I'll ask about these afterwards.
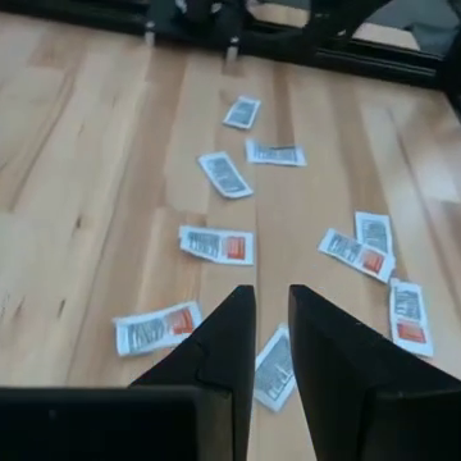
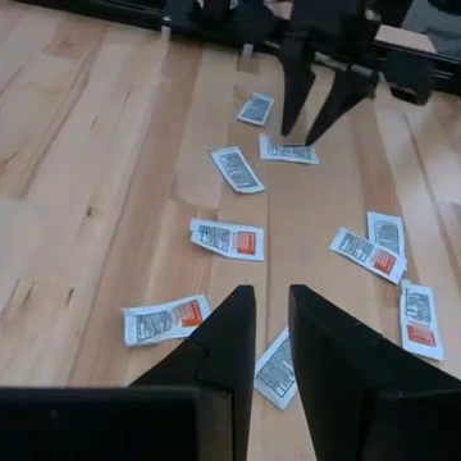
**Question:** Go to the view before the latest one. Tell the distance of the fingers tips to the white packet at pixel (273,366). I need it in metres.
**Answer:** Roughly 0.188 metres

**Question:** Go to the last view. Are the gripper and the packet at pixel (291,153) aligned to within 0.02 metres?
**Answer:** No

